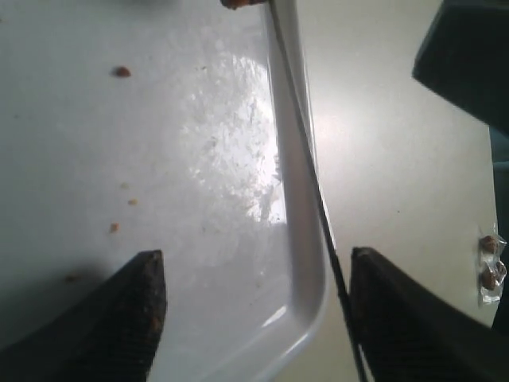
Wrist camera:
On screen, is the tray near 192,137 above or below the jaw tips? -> above
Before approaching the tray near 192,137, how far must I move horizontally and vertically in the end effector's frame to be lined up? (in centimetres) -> 2.5 centimeters to the left and 3.3 centimeters up
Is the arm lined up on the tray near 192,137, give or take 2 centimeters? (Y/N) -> N
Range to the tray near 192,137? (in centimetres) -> about 14.7 centimeters
